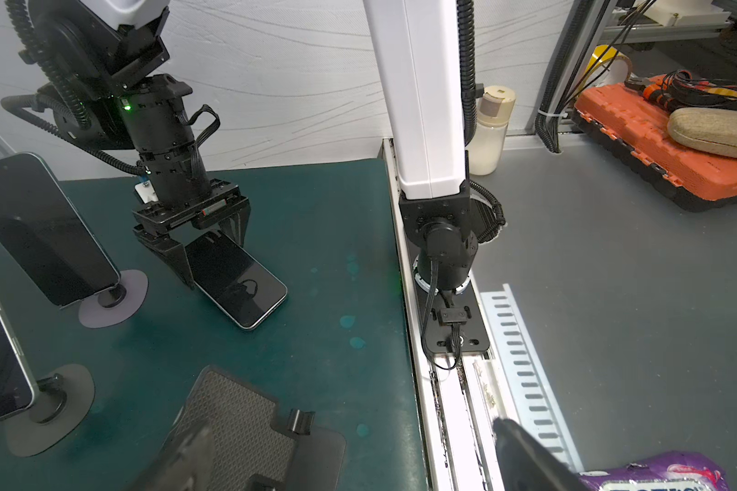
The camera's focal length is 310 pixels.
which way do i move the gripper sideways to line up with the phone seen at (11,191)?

left

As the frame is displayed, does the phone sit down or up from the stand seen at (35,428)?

up

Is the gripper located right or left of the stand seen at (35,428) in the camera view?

right

